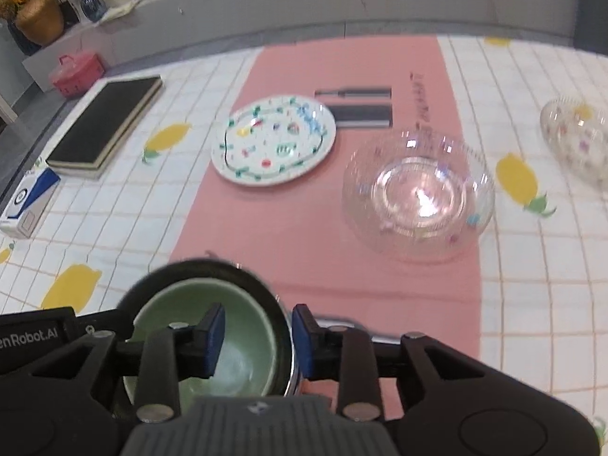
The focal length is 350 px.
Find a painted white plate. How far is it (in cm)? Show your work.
Pixel: (273, 139)
Edges: (212, 159), (334, 121)
Span in pixels = √((334 - 212)² + (159 - 121)²) = 128 px
Physical span ≈ 14.3 cm
Distance from the camera = focal length · physical span / span in pixels = 350 · 14.3 / 128 = 39.1 cm
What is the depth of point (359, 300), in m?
0.269
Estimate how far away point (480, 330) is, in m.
0.224
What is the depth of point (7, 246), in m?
0.460
